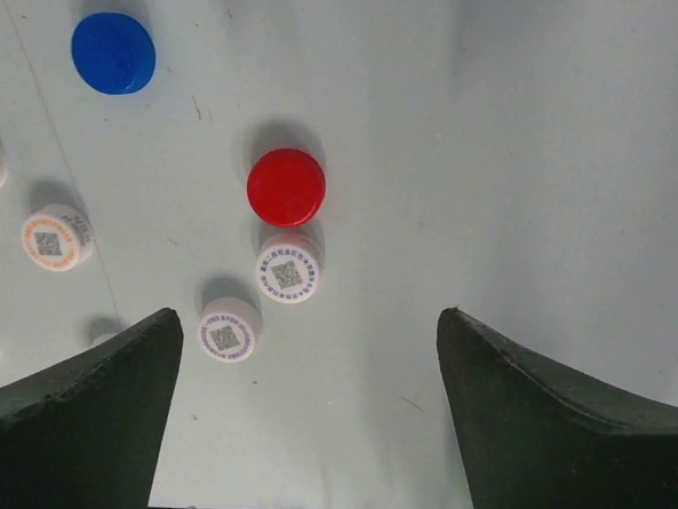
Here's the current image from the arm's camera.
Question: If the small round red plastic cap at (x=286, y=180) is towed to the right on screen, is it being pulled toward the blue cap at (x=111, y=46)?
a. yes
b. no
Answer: b

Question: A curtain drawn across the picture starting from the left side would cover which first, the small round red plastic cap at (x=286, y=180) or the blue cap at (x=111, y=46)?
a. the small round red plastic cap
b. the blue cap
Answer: b

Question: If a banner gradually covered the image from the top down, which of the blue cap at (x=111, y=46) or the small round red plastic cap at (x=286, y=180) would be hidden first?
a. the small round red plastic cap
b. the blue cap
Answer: b

